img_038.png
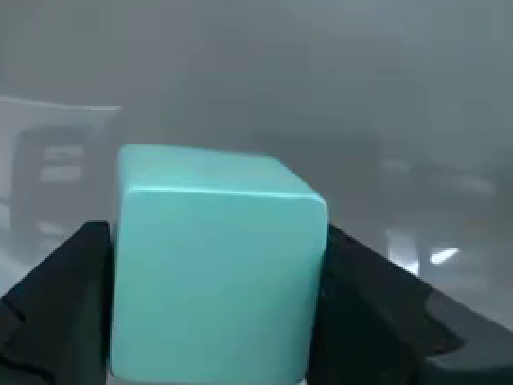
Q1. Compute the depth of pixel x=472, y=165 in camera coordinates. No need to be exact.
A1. 146 millimetres

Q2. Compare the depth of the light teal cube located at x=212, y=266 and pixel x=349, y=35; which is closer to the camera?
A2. the light teal cube located at x=212, y=266

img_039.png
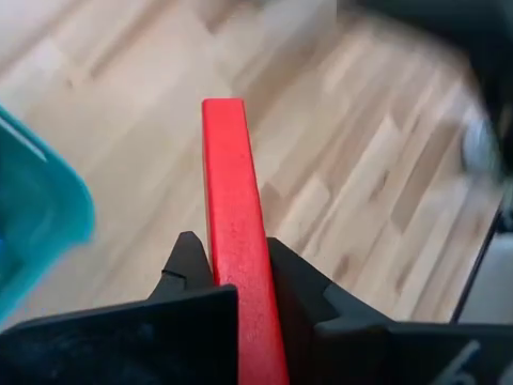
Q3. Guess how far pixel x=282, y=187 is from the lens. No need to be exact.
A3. 375 millimetres

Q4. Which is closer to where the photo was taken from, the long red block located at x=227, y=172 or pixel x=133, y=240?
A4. the long red block located at x=227, y=172

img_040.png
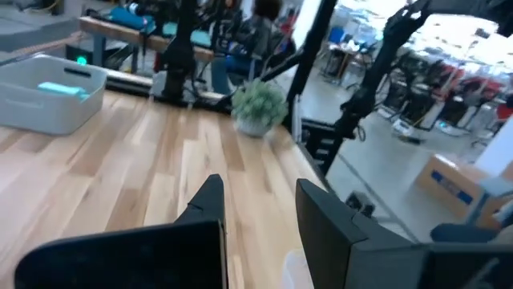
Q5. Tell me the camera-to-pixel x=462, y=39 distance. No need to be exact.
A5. 4148 millimetres

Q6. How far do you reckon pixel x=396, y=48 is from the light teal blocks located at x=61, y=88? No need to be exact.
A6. 931 millimetres

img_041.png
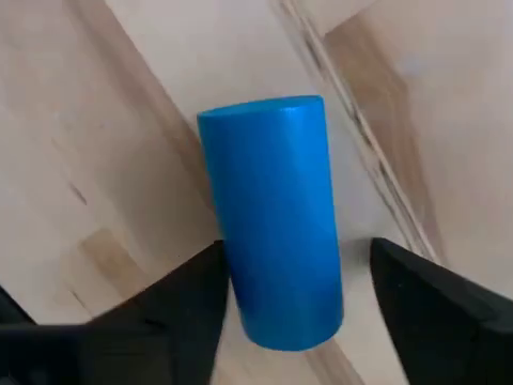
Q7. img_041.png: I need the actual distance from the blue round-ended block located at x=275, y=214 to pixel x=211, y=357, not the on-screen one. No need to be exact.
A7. 39 millimetres

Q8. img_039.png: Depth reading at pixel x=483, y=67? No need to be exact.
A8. 122 millimetres

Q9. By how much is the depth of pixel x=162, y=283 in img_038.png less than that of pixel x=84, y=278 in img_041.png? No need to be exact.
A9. 43 millimetres

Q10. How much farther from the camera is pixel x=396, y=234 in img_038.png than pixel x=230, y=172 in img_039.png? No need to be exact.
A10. 39 millimetres

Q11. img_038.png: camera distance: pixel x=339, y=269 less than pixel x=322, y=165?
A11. yes

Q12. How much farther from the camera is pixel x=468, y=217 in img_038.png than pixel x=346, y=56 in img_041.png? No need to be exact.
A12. 55 millimetres

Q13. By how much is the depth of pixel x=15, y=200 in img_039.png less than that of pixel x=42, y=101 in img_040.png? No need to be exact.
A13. 197 millimetres

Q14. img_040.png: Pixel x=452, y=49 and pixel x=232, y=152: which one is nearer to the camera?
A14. pixel x=232, y=152

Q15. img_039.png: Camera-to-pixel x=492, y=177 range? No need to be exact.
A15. 545 millimetres

